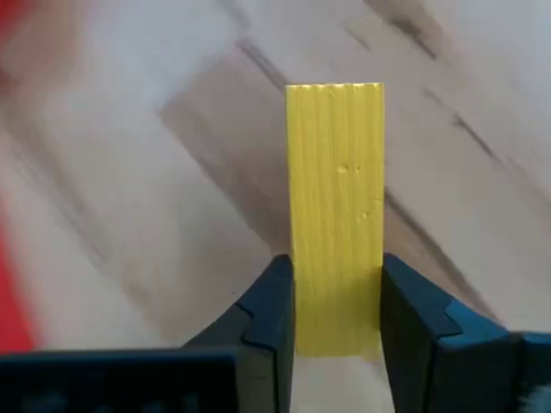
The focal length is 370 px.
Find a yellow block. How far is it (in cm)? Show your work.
Pixel: (333, 110)
Edges: (334, 85), (343, 354)
Apparent size = √((343 - 334)² + (354 - 85)²) = 269 px
Physical size ≈ 6.6 cm
Distance from the camera = focal length × physical size / apparent size = 370 × 6.6 / 269 = 9.1 cm
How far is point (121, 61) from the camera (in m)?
0.12
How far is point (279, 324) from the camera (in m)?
0.07
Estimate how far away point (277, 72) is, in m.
0.12
